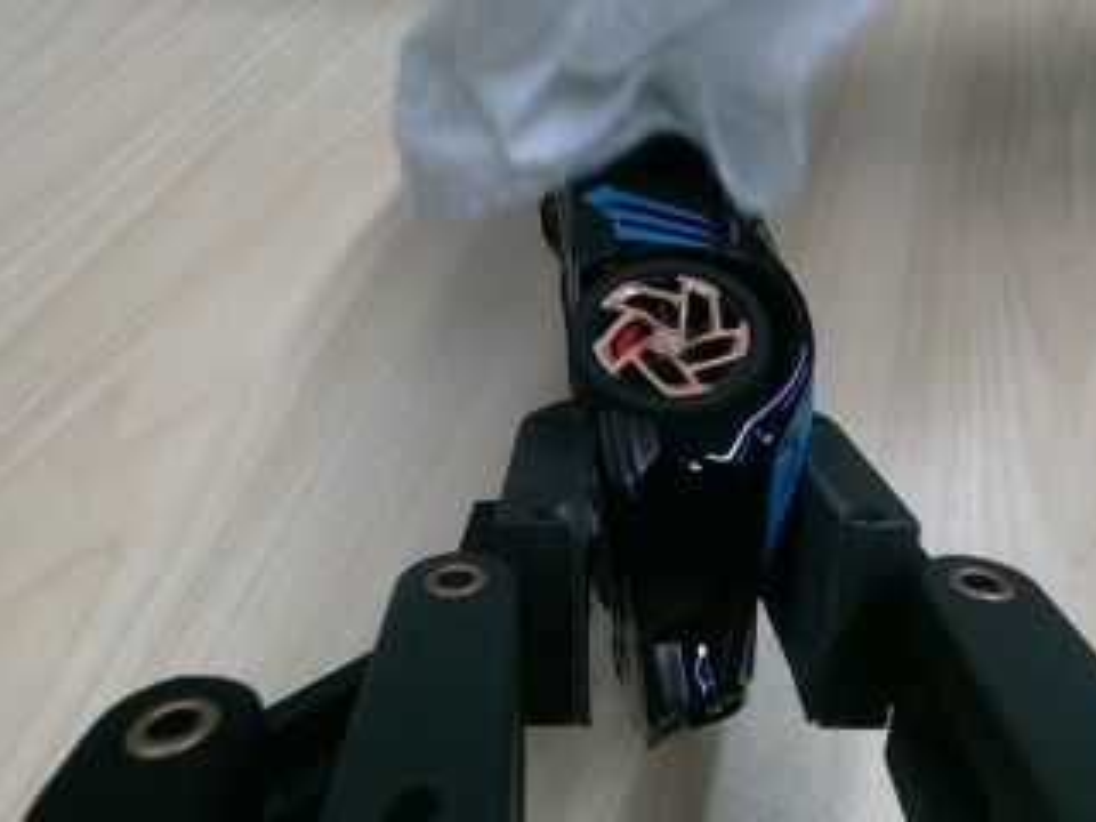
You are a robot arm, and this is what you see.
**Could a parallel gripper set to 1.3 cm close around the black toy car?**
no

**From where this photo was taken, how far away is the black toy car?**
About 8.4 cm.

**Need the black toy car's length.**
6.9 cm end to end.

